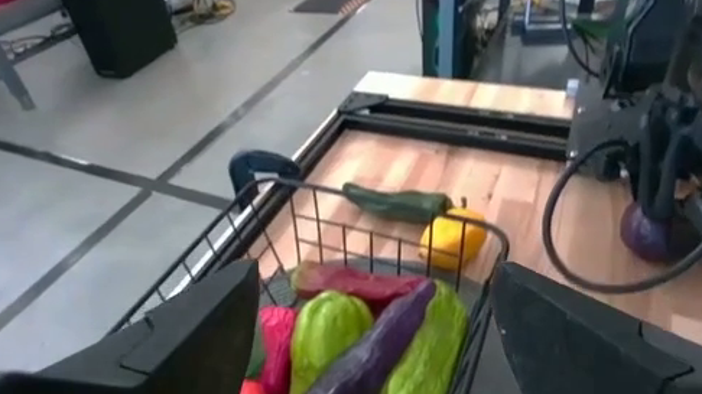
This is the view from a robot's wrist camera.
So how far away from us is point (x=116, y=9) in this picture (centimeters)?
Its depth is about 299.2 centimeters.
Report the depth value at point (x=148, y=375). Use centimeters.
The camera is 5.6 centimeters from point (x=148, y=375).
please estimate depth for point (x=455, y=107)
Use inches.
Point (x=455, y=107) sits about 26.7 inches away.
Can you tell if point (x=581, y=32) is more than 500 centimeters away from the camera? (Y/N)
N
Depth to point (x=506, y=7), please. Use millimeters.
Somewhere near 2558 millimeters.
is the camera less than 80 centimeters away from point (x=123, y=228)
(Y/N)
N
